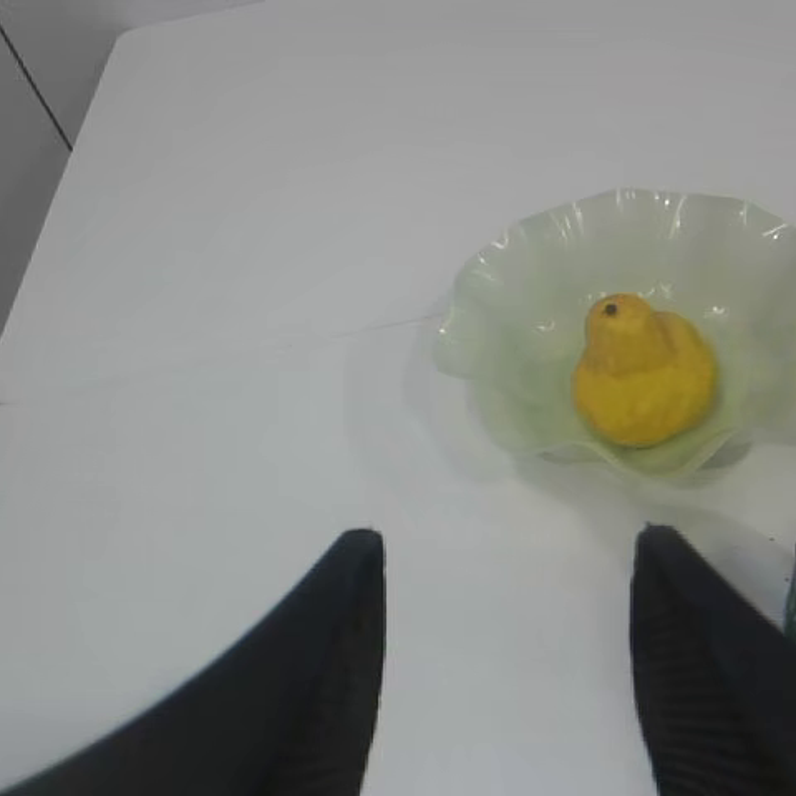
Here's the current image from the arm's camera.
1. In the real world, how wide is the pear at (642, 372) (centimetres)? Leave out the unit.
6.9
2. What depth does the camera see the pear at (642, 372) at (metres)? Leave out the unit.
0.396
